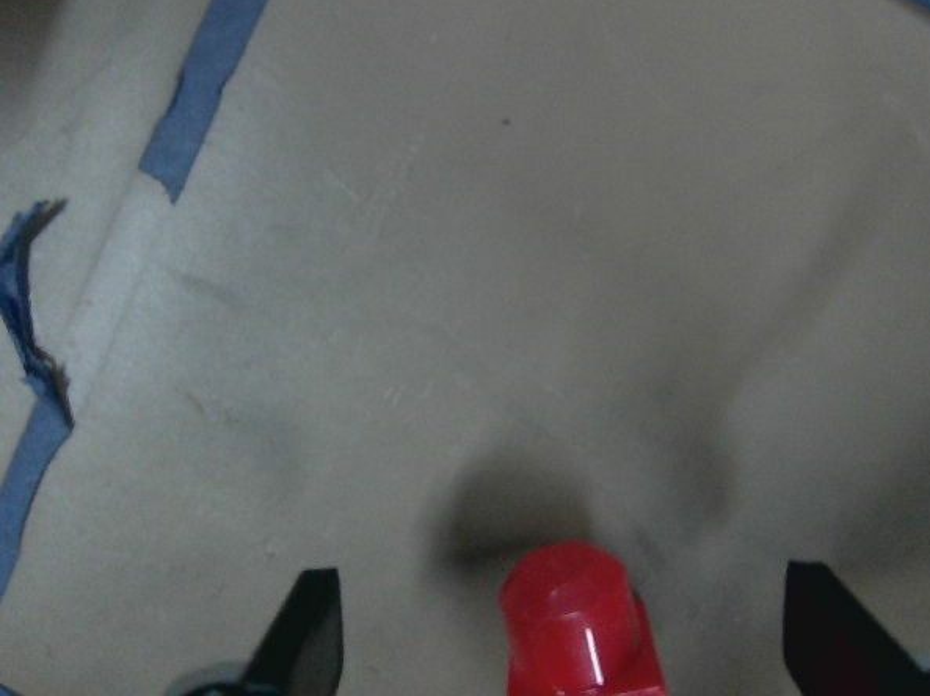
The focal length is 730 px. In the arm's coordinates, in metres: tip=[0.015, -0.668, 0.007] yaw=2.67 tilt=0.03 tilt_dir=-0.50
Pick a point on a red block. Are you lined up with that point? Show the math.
Red block: at (571, 623)
Where the gripper would land: (558, 582)
Offset right in the image ≈ 0.002 m
Offset up in the image ≈ 0.001 m
Image right, in the arm's axes = (cos(yaw), sin(yaw)) = (cos(2.67), sin(2.67)) = (-0.891, 0.454)
Image up, in the arm's axes = (-sin(yaw), cos(yaw)) = (-0.454, -0.891)
Move = offset right * image right + offset up * image up = 0.002 * (-0.891, 0.454) + 0.001 * (-0.454, -0.891) = (-0.002, 0.000) m
New position = tip + move = (0.015, -0.668) + (-0.002, 0.000) = (0.013, -0.668) m
Distance to move = sqrt((-0.002)^2 + 0.000^2) = 0.002 m
Lined up (within 0.02 m)? 0.002 < 0.02, so yes
